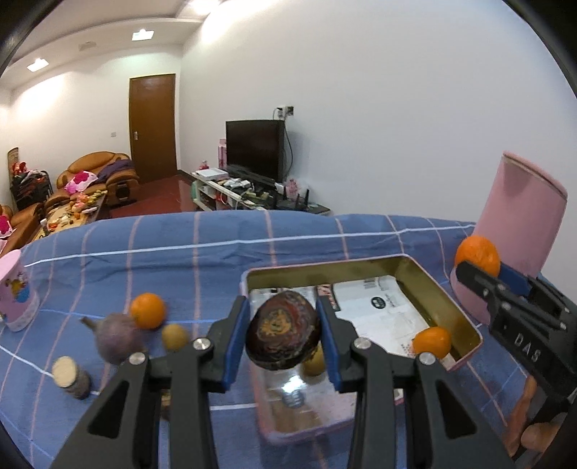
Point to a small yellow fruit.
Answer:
[315,362]

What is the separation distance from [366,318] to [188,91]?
13.122 feet

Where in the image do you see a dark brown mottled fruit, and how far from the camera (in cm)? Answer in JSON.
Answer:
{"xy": [283, 330], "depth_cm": 9.6}

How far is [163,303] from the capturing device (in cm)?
19.5

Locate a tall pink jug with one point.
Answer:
[516,231]

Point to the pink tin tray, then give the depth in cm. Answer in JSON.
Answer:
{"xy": [465, 318], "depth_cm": 15.0}

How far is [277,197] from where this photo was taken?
1.408m

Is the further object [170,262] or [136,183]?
[136,183]

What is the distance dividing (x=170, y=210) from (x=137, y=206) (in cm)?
63.1

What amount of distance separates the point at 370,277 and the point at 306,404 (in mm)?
171

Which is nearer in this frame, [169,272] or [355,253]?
[169,272]

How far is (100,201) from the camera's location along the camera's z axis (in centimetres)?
146.8

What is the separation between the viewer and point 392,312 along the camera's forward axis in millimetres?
223

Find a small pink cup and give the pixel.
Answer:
(16, 292)

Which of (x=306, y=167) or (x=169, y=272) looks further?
(x=306, y=167)

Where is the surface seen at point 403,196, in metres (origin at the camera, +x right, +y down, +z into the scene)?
(0.622, -0.257, 0.986)

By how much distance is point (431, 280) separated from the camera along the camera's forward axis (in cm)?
20.4

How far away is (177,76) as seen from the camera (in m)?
2.922

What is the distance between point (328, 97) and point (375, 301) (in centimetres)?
133.2

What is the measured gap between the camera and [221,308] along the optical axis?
222 mm

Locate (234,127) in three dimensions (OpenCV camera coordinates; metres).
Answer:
(-0.410, -1.034, 1.695)

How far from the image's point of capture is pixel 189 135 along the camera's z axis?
308.3 cm

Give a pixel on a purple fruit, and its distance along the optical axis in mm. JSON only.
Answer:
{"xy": [116, 337], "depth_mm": 130}
